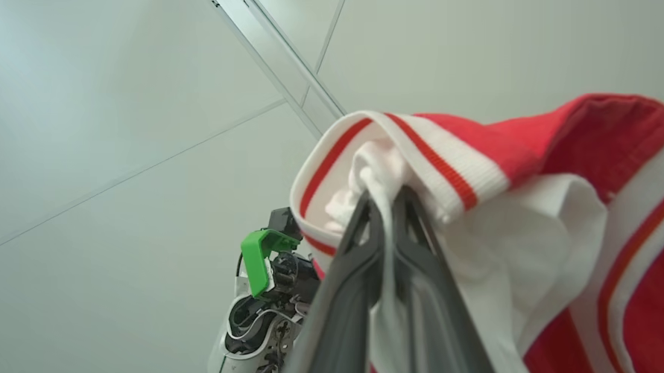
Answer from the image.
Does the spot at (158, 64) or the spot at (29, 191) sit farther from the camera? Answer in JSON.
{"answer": "spot at (158, 64)"}

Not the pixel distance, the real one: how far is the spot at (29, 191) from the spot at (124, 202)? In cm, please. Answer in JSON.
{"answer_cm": 17.3}

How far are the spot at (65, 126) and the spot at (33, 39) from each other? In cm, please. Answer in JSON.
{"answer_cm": 22.8}

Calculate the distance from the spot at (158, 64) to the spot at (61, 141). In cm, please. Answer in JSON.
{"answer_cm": 26.1}

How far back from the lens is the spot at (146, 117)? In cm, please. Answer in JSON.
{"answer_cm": 85.4}

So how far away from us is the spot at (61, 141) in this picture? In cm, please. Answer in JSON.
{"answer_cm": 80.0}

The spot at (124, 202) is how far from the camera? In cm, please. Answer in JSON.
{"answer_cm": 79.6}

